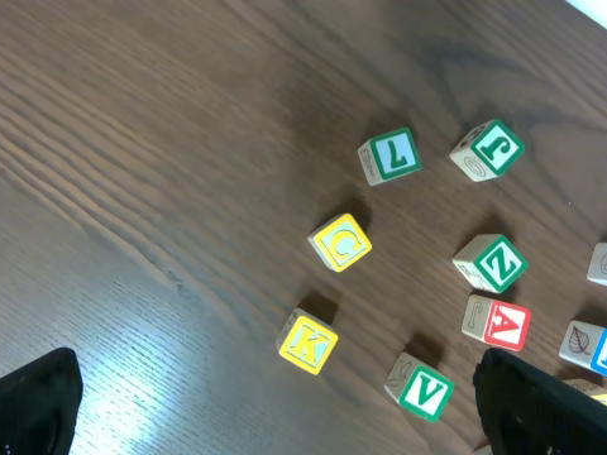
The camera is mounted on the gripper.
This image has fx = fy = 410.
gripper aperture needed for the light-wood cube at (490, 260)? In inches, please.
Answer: 1.5
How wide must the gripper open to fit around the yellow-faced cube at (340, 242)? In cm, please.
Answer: 3.3
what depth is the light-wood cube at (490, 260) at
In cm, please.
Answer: 28.1
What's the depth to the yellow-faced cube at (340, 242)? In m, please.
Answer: 0.275
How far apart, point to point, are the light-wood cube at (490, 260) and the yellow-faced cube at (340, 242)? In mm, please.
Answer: 105
